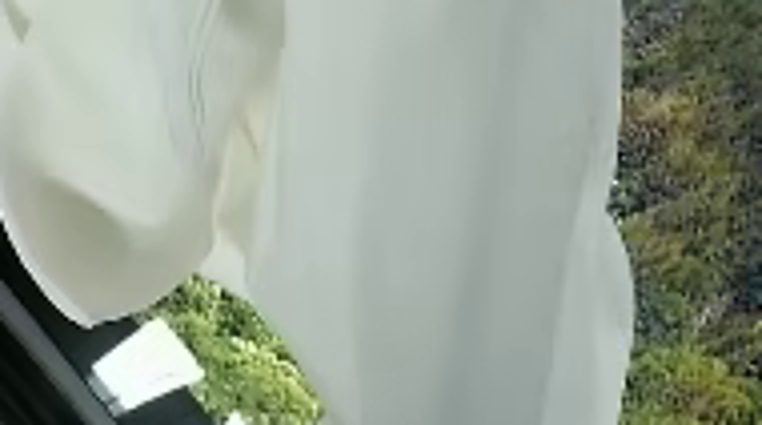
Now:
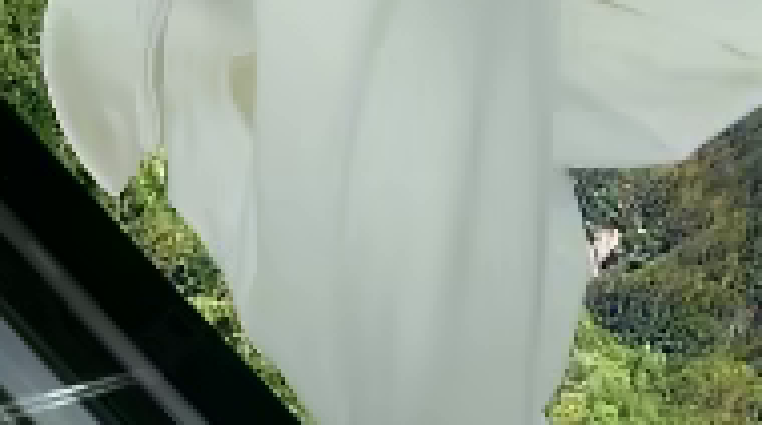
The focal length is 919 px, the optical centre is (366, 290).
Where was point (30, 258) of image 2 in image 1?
out of view
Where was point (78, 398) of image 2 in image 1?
out of view
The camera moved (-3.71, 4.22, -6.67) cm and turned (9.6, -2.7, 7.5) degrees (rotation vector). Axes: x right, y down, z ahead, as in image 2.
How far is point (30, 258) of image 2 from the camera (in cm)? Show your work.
In image 1: out of view, so can't triangulate
Estimated depth: about 51.1 cm
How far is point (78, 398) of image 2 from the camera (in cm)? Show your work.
In image 1: out of view, so can't triangulate
Estimated depth: about 51.1 cm
